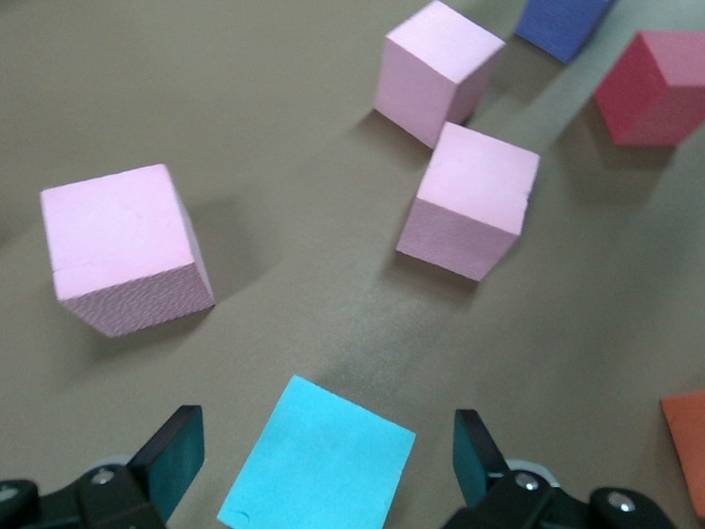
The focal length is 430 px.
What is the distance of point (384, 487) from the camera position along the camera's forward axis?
0.553 feet

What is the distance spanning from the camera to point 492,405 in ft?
0.806

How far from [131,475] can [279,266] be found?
0.172 metres

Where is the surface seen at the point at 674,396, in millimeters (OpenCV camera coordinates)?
(186, 74, 247)

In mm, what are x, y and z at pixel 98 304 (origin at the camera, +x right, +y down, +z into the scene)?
(-122, 17, 201)

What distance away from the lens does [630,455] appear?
24.1 centimetres

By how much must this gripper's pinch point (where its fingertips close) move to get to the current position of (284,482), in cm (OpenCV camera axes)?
(-1.7, 2.1, 0.1)

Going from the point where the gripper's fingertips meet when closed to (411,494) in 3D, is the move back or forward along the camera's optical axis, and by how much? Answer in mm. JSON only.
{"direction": "forward", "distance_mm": 57}

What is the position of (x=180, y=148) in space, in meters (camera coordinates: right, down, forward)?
(-0.125, -0.086, 0.302)

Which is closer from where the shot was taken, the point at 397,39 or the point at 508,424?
the point at 508,424

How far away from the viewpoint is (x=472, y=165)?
0.244 meters

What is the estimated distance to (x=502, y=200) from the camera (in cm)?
23.6

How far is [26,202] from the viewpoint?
0.271 meters

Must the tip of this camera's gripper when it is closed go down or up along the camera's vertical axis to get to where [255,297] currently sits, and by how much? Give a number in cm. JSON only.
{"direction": "up", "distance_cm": 4.5}

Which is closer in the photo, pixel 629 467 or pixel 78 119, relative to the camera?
pixel 629 467

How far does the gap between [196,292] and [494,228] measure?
0.538 feet

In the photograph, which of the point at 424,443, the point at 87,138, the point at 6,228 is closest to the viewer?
the point at 424,443

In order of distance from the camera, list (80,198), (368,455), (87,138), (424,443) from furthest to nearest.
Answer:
(87,138) → (424,443) → (80,198) → (368,455)

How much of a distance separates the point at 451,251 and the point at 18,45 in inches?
14.24

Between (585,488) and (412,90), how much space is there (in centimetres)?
26.7

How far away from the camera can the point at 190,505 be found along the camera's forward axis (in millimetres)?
209

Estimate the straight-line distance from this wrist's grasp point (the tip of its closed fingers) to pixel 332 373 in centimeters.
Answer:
8.0

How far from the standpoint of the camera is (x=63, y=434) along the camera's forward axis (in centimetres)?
21.6

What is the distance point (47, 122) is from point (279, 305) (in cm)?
21.6

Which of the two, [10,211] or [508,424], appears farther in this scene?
[10,211]

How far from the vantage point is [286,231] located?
0.281 meters
